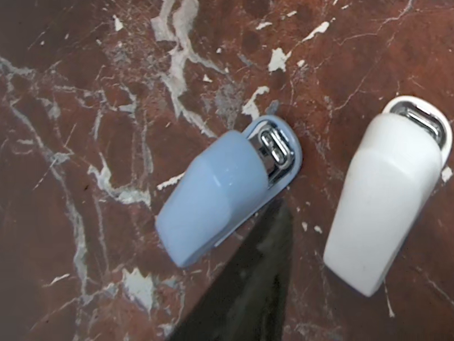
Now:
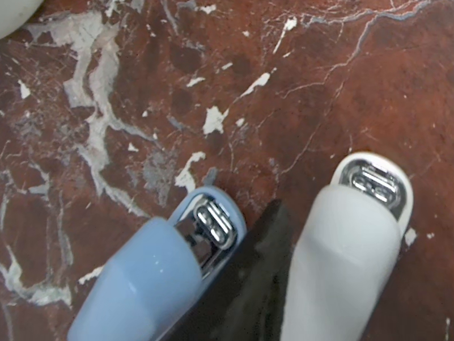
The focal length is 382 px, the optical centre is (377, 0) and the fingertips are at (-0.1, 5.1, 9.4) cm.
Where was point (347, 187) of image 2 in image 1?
[397, 115]
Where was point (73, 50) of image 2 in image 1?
out of view
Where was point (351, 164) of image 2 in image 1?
[398, 105]
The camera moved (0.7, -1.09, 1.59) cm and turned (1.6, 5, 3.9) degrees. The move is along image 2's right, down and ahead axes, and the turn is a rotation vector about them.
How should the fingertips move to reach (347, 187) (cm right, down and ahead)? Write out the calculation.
Match in image 1: (397, 115)
Lens distortion: small
Without the rotation = (397, 115) rotated by (-1.6, -5, -3.9) degrees = (372, 126)
Parallax in y = 126 - 187 = -61 px
Pixels from centre = 126 - 0 = 126 px
Depth = (focal length · move down - pixels from centre · move ahead) / parallax = (382 · (-1.09) - 126 · 1.59) / (-61) = (-416.38 - 200.34) / (-61) = -616.72 / (-61) = 10.1 cm
Right of the camera ≈ -0.8 cm
Down from the camera ≈ 4.6 cm
Offset = (right, down, depth) - fingertips = (-0.8, 4.6, 10.1) - (-0.1, 5.1, 9.4) = (-0.7, -0.5, 0.7) cm
Between the fingers? maybe
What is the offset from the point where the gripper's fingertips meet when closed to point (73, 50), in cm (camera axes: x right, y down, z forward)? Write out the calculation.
Match in image 1: out of view, so can't triangulate
Depth ≈ 16.5 cm
Right of the camera ≈ -13.1 cm
Down from the camera ≈ 2.0 cm
Offset = (right, down, depth) - fingertips = (-13.1, 2.0, 16.5) - (-0.1, 5.1, 9.4) = (-13.0, -3.1, 7.1) cm
Between the fingers? no
